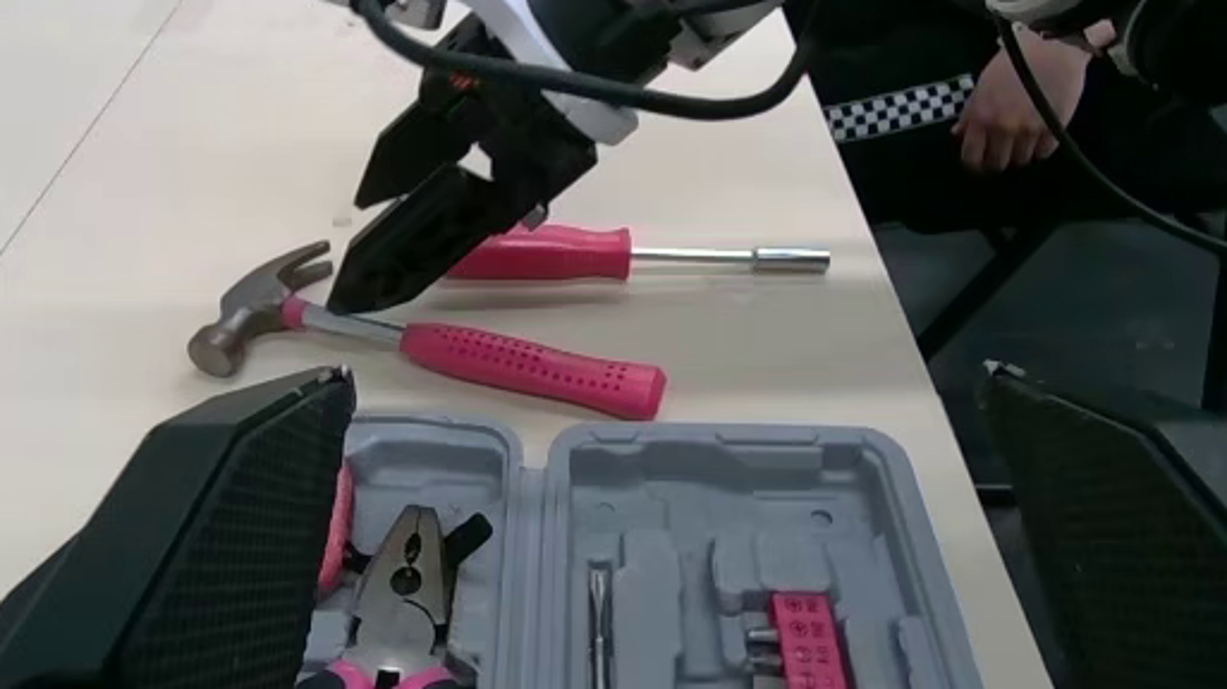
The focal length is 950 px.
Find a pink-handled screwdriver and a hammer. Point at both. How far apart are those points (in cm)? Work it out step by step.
Pink-handled screwdriver: pixel (625, 391), depth ≈ 33.2 cm
Hammer: pixel (261, 302), depth ≈ 35.8 cm
Offset across the image ≈ 14.1 cm
Depth offset = 35.8 - 33.2 = 2.6 cm
Total distance = √(offset across the image² + depth offset²) = √(14.1² + 2.6²) = 14.3 cm
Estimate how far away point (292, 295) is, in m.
0.370
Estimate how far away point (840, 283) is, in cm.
39.2
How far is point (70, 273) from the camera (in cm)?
39.3
